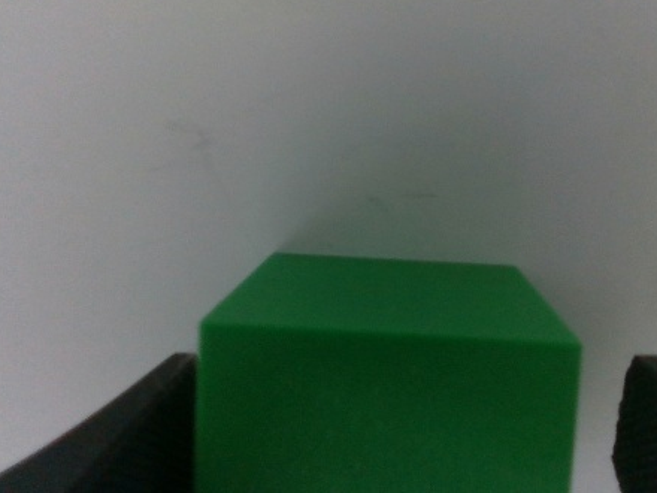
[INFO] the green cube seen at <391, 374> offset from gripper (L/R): left: 0.4 centimeters
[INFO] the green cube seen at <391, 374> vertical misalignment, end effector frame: up: 2.3 centimeters
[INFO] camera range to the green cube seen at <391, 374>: 8.8 centimeters
